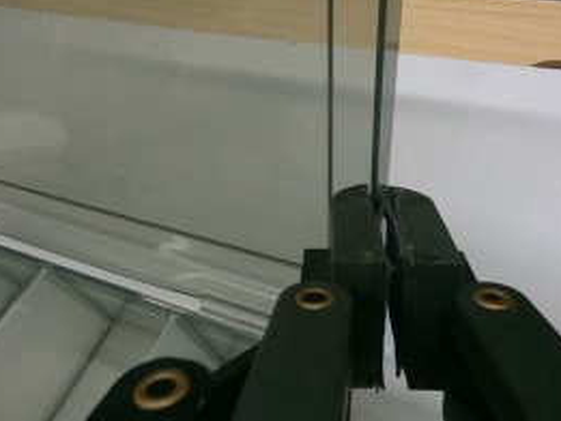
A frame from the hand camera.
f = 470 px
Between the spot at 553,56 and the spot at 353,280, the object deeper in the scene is the spot at 553,56.
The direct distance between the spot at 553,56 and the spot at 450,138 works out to 106 mm.
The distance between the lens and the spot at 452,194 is 182 mm.
